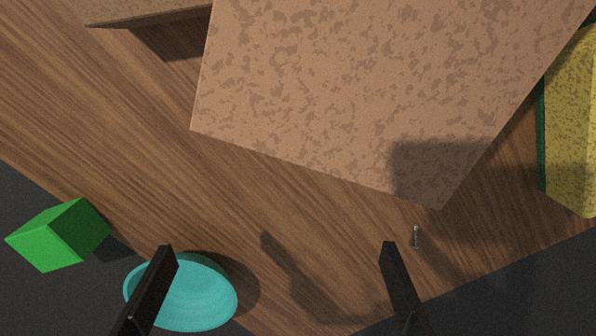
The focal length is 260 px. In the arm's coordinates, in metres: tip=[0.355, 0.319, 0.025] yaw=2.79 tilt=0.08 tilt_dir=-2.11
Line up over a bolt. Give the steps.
Bolt: at (415, 239)
Where the gripper would land: (282, 184)
Offset right in the picture ≈ 0.110 m
Offset up in the picture ≈ -0.054 m
Picture right, in the arm's axes = (cos(yaw), sin(yaw)) = (cos(2.79), sin(2.79)) = (-0.939, 0.344)
Picture up, in the arm's axes = (-sin(yaw), cos(yaw)) = (-0.344, -0.939)
Move = offset right * picture right + offset up * picture up = 0.110 * (-0.939, 0.344) + (-0.054) * (-0.344, -0.939) = (-0.085, 0.089) m
New position = tip + move = (0.355, 0.319) + (-0.085, 0.089) = (0.270, 0.408) m
Distance to move = sqrt((-0.085)^2 + 0.089^2) = 0.123 m
Lined up already (within 0.02 m)? 0.123 >= 0.02, so no
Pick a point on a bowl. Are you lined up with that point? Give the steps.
Bowl: at (192, 295)
Where the gripper would land: (282, 184)
Offset right in the picture ≈ -0.088 m
Offset up in the picture ≈ -0.113 m
Picture right, in the arm's axes = (cos(yaw), sin(yaw)) = (cos(2.79), sin(2.79)) = (-0.939, 0.344)
Picture up, in the arm's axes = (-sin(yaw), cos(yaw)) = (-0.344, -0.939)
Move = offset right * picture right + offset up * picture up = -0.088 * (-0.939, 0.344) + (-0.113) * (-0.344, -0.939) = (0.122, 0.076) m
New position = tip + move = (0.355, 0.319) + (0.122, 0.076) = (0.477, 0.395) m
Distance to move = sqrt(0.122^2 + 0.076^2) = 0.144 m
Lined up (within 0.02 m)? 0.144 >= 0.02, so no
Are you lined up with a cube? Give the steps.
Cube: at (60, 235)
Where the gripper would land: (282, 184)
Offset right in the picture ≈ -0.145 m
Offset up in the picture ≈ -0.014 m
Picture right, in the arm's axes = (cos(yaw), sin(yaw)) = (cos(2.79), sin(2.79)) = (-0.939, 0.344)
Picture up, in the arm's axes = (-sin(yaw), cos(yaw)) = (-0.344, -0.939)
Move = offset right * picture right + offset up * picture up = -0.145 * (-0.939, 0.344) + (-0.014) * (-0.344, -0.939) = (0.141, -0.037) m
New position = tip + move = (0.355, 0.319) + (0.141, -0.037) = (0.496, 0.282) m
Distance to move = sqrt(0.141^2 + (-0.037)^2) = 0.146 m
Lined up (within 0.02 m)? 0.146 >= 0.02, so no
